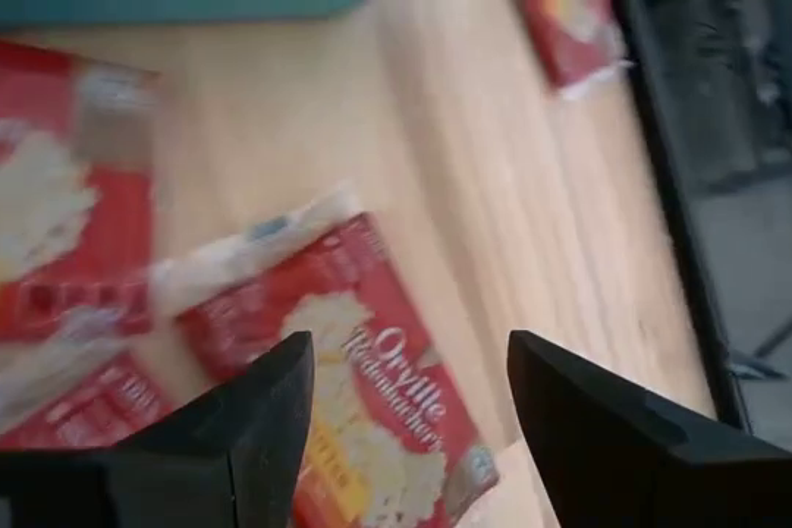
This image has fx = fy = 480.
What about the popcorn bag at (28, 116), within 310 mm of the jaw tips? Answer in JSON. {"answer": true}
